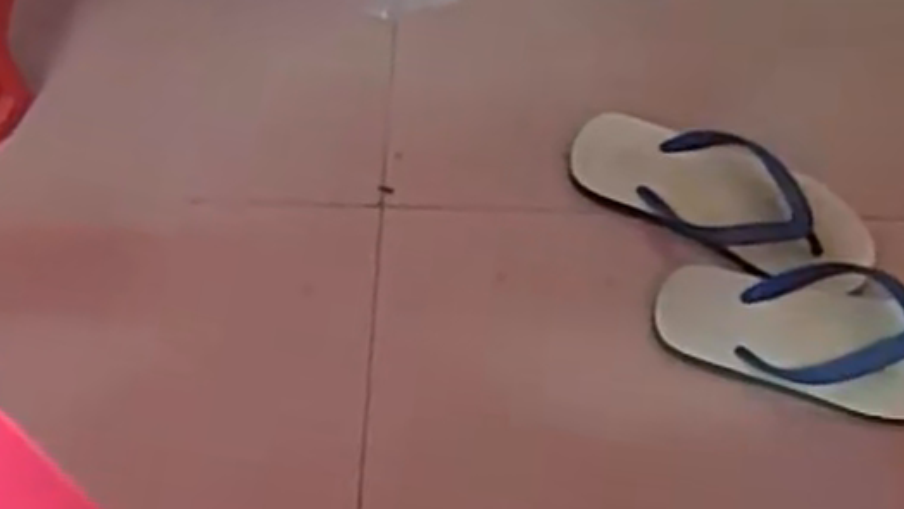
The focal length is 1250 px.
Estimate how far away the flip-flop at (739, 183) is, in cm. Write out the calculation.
Opposite edges: (576, 134), (875, 260)
Real size ≈ 25.1 cm
Size in pixels = √((875 - 576)² + (260 - 134)²) = 324 px
Depth = focal length × real size / size in pixels = 1250 × 25.1 / 324 = 96.8 cm
